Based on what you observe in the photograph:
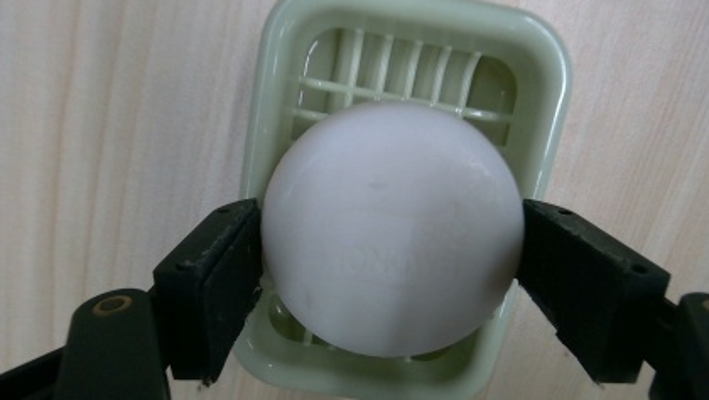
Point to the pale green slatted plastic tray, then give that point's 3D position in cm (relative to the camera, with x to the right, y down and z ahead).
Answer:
(549, 90), at (5.4, -3.1, 10.1)

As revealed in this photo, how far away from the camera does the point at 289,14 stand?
0.09 m

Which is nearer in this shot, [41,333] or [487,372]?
[487,372]

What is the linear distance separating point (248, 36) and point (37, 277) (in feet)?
0.40

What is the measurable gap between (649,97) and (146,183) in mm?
183

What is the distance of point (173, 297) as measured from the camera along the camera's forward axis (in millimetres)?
66

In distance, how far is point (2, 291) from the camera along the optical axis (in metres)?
0.14

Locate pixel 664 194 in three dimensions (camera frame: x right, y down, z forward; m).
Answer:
(0.116, -0.002, 0.136)

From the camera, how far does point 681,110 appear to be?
13.0 centimetres

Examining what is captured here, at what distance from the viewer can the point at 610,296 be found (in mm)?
67

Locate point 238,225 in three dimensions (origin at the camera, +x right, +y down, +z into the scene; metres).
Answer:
(-0.026, 0.006, 0.082)

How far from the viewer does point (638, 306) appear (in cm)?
6.5

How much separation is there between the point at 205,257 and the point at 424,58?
8.8cm

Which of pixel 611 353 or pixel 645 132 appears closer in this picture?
pixel 611 353

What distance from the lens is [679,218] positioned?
0.451ft

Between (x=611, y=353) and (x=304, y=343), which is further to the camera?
(x=304, y=343)

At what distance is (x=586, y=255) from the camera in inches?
2.87

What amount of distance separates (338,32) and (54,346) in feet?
0.54

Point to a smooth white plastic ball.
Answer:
[390, 227]
